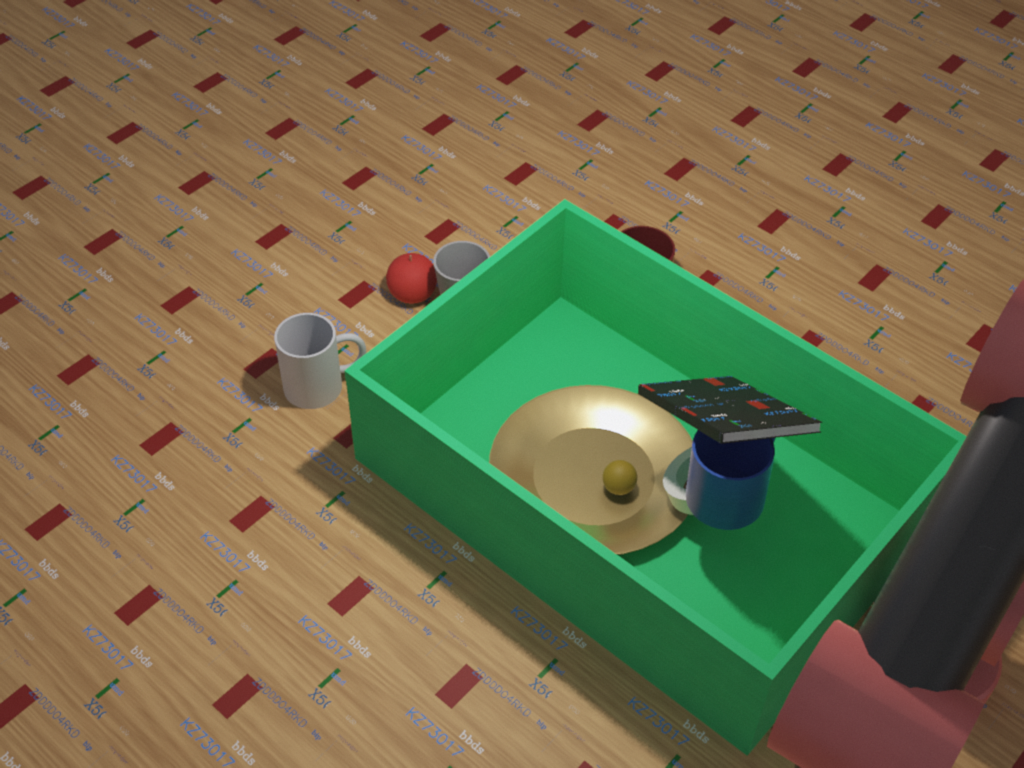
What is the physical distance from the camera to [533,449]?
172.1cm

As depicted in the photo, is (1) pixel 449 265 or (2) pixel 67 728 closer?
(2) pixel 67 728

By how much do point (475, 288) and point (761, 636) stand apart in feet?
1.785

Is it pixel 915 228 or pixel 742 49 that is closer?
pixel 915 228

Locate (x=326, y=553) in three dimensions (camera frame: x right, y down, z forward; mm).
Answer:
(-221, 202, 1628)

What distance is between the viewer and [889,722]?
947 millimetres

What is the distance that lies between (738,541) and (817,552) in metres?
0.094

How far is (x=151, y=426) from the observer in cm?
174.9

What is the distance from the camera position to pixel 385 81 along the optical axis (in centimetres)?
221.8

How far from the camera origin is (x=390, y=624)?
156.6cm

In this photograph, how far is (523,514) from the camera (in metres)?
1.494

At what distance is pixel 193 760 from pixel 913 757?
2.686 ft

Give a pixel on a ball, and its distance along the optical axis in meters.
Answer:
(619, 477), 1.650 meters

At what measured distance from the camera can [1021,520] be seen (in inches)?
38.20

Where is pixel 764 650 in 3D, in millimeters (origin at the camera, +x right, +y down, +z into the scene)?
(286, 302, 1548)

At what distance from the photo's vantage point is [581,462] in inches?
67.40

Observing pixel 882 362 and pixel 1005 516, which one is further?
pixel 882 362

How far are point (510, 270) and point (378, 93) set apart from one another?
23.29 inches
